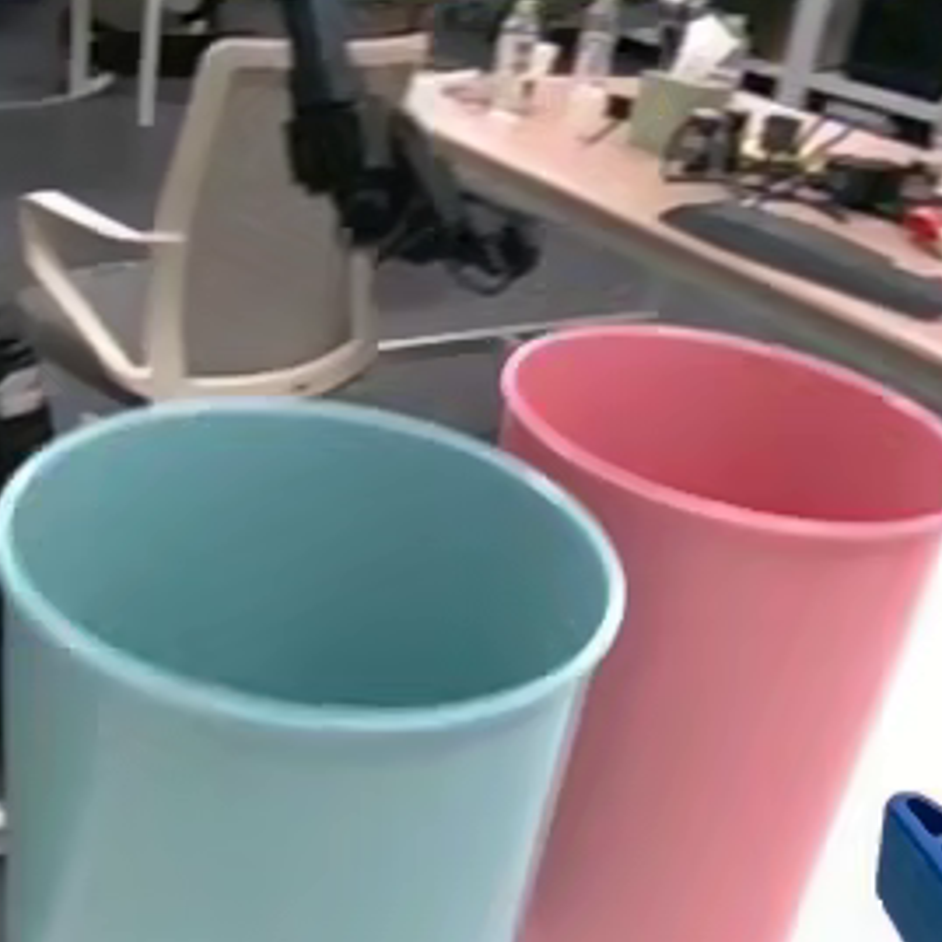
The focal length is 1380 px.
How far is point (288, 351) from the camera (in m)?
2.10
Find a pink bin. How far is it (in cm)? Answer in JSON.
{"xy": [726, 716], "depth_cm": 43.6}
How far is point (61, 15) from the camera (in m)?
6.43
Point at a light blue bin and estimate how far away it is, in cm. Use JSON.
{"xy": [299, 838], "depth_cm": 30.4}
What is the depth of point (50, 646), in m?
0.31
